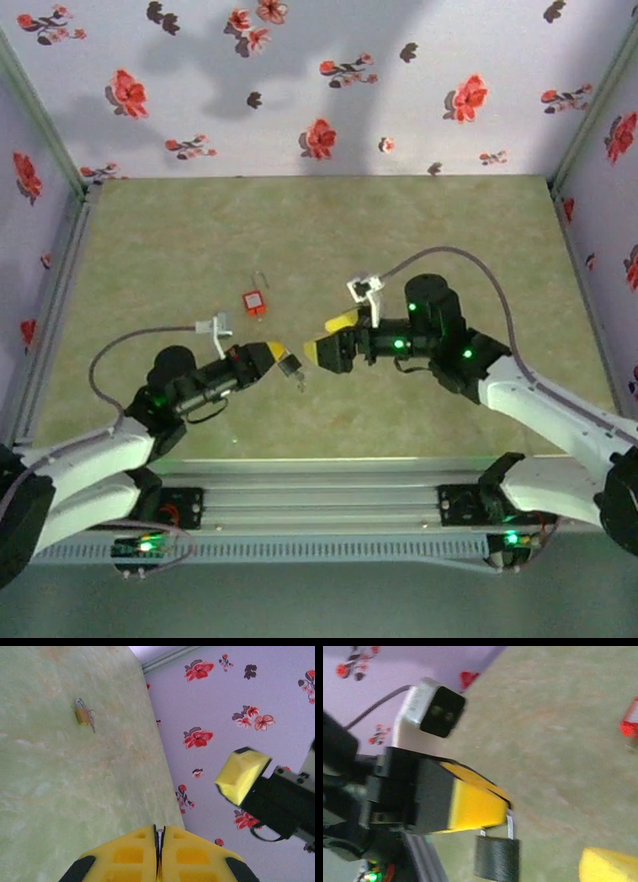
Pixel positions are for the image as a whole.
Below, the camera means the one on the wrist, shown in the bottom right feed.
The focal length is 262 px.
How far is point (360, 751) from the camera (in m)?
0.714
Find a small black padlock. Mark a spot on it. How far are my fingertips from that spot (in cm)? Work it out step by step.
Where the fingertips would meet: pixel (448, 863), depth ≈ 9.3 cm
Small black padlock: pixel (497, 858), depth ≈ 17.3 cm
Forward = object depth - fingertip depth = 17.3 - 9.3 = 8.0 cm
Right of the fingertips ≈ 3.4 cm
Down from the fingertips ≈ 2.8 cm
Total distance = sqrt(forward^2 + right^2 + down^2) = sqrt(8.0^2 + 3.4^2 + 2.8^2) = 9.1 cm
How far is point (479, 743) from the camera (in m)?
0.498
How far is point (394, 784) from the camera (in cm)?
20.6
